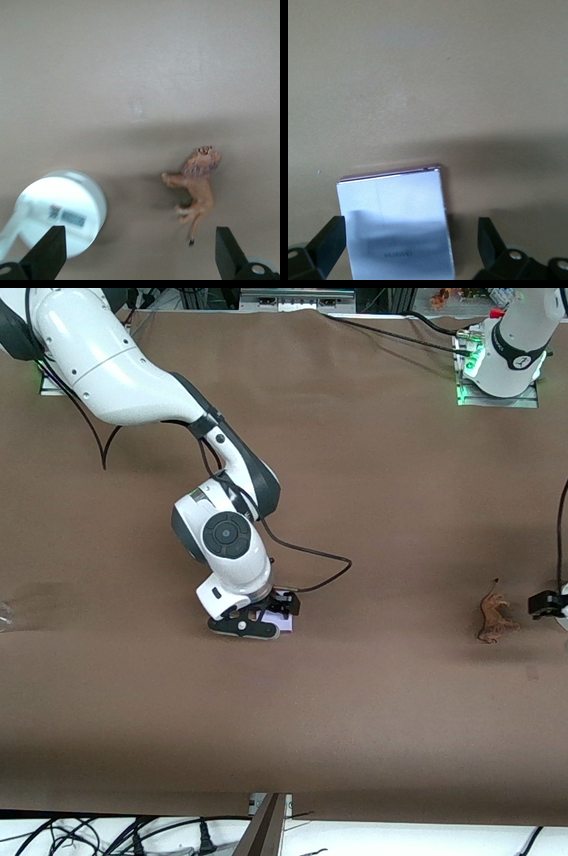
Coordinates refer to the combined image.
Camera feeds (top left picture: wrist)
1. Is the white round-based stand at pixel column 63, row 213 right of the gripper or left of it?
Left.
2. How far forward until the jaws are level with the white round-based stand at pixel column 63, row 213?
18.1cm.
